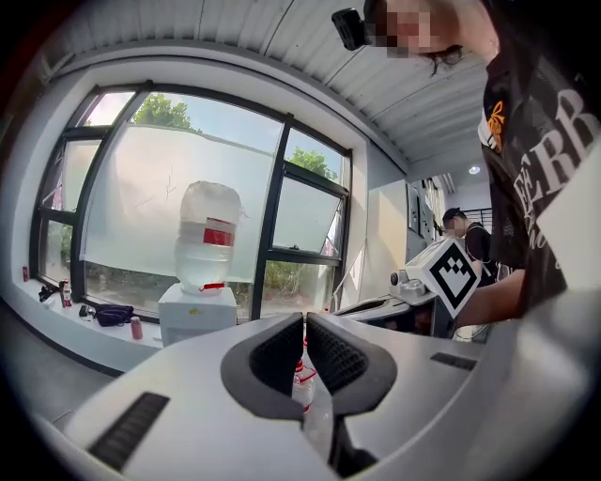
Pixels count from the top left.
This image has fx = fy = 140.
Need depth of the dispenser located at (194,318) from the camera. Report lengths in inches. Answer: About 16.3 in.
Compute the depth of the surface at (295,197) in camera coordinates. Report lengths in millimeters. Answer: About 1369 mm.
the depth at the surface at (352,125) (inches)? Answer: 56.0 in or so.
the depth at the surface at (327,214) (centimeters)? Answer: Approximately 157.9 cm.
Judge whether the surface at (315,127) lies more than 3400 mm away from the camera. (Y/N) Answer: N
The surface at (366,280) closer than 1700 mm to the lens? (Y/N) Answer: Y
